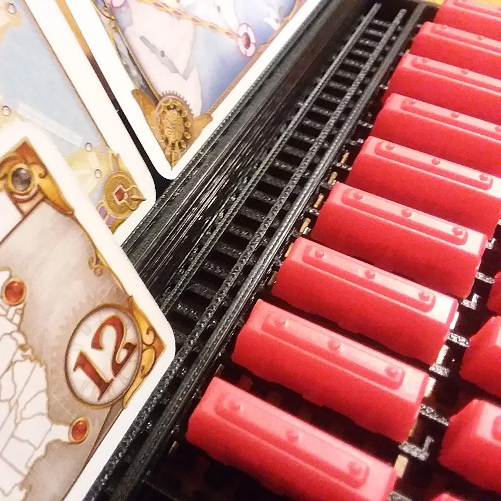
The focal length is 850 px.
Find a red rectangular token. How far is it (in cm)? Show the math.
Pixel: (332, 370)
Opposite edges: (242, 327), (417, 412)
Apparent size = √((417 − 242)² + (412 − 327)²) = 195 px
Physical size ≈ 2.2 cm
Depth = focal length × physical size ÷ apparent size = 850 × 2.2 ÷ 195 = 9.6 cm
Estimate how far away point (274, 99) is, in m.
0.12
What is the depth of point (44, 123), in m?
0.09
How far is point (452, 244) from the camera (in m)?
0.10
